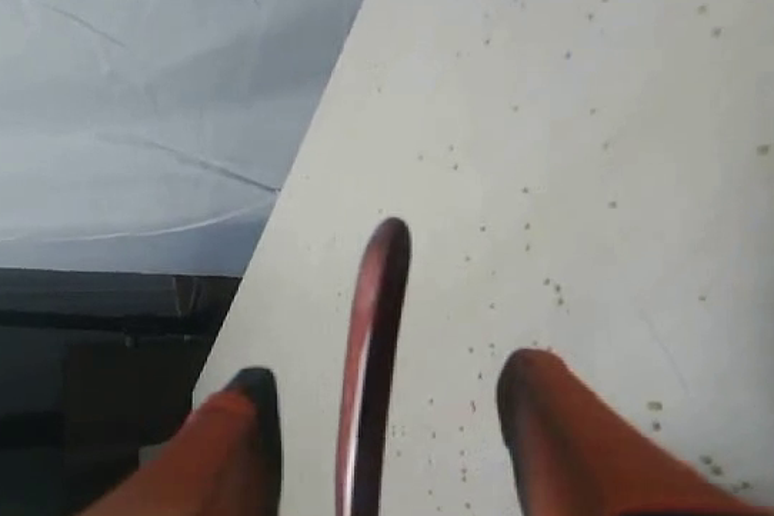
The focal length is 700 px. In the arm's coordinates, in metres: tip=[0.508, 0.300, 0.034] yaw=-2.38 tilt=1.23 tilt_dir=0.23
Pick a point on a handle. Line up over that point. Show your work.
Handle: pixel (373, 342)
Spot straight below the gripper: (655, 412)
Offset right in the image: about 0.022 m (measured in the arm's xy plane; from this camera angle, the point appears left of the landing spot)
Offset up in the image: about 0.014 m
Image right, in the arm's axes = (cos(yaw), sin(yaw)) = (cos(-2.38), sin(-2.38)) = (-0.724, -0.690)
Image up, in the arm's axes = (-sin(yaw), cos(yaw)) = (0.690, -0.724)
Move = offset right * image right + offset up * image up = 0.022 * (-0.724, -0.690) + 0.014 * (0.690, -0.724) = (-0.006, -0.025) m
Target = tip + move = (0.508, 0.300) + (-0.006, -0.025) = (0.502, 0.275) m
Length of the move = sqrt((-0.006)^2 + (-0.025)^2) = 0.026 m
Lined up already (within 0.02 m)? 0.026 >= 0.02, so no
